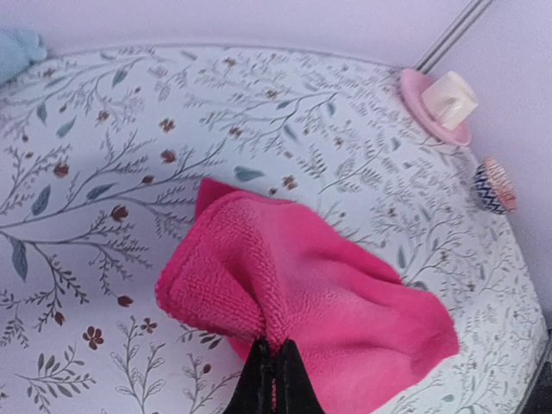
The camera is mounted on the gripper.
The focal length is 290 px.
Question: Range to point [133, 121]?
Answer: around 27.1 cm

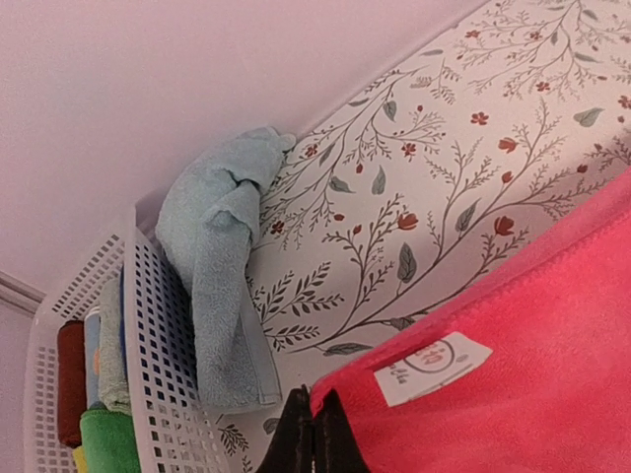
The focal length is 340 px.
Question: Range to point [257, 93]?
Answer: around 34.1 cm

